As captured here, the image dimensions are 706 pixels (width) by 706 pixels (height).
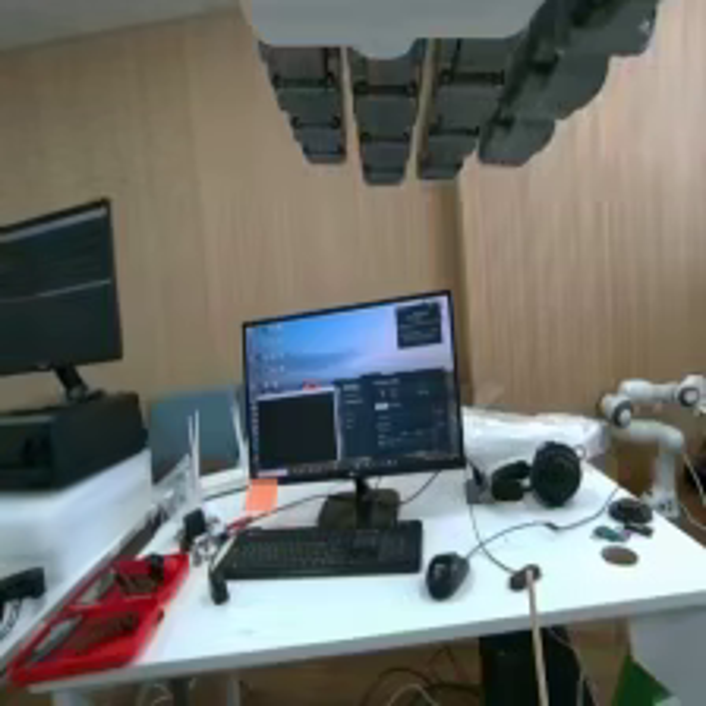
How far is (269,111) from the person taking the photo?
8.445ft

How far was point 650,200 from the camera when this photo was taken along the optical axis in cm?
254.3

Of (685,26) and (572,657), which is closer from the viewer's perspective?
(572,657)

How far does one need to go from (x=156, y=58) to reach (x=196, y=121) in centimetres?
38.7

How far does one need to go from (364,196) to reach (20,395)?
2.030 m

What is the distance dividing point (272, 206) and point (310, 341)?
168.2cm

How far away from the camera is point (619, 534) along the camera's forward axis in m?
0.835

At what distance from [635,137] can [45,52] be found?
3.570m

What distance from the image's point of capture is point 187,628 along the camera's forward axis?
2.473 feet

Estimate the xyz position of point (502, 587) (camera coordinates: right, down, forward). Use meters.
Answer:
(0.252, 0.309, 0.746)

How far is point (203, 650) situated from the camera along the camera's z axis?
700 millimetres

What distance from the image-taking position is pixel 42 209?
2.658m

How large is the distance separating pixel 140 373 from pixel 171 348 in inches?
9.46

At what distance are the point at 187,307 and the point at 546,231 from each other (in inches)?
85.10

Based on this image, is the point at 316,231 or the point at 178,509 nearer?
the point at 178,509

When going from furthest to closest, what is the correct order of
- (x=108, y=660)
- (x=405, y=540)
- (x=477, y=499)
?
(x=477, y=499) > (x=405, y=540) > (x=108, y=660)

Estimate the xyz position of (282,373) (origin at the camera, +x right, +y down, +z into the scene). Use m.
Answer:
(-0.191, 0.042, 1.093)

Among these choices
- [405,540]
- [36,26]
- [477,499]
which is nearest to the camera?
[405,540]

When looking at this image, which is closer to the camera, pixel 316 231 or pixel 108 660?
pixel 108 660

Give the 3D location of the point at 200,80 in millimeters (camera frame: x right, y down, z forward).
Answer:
(-955, -1241, 2603)

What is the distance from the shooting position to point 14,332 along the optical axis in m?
1.164

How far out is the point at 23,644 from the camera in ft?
2.584

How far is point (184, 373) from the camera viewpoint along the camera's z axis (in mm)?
2664
